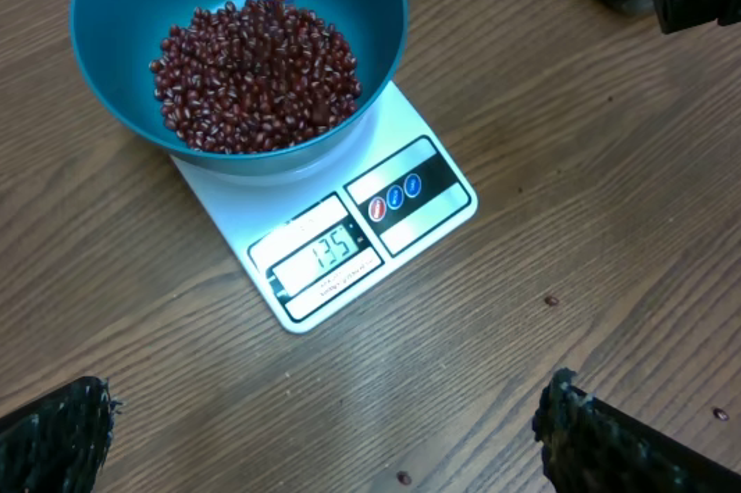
Measured at the fingertips, my distance to the blue bowl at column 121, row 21 is 248 mm.
Along the gripper's pointing direction, the white scale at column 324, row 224 lies ahead of the fingertips by 190 mm.
Relative to the jaws, the side-to-side position of the white scale is 4 mm left.
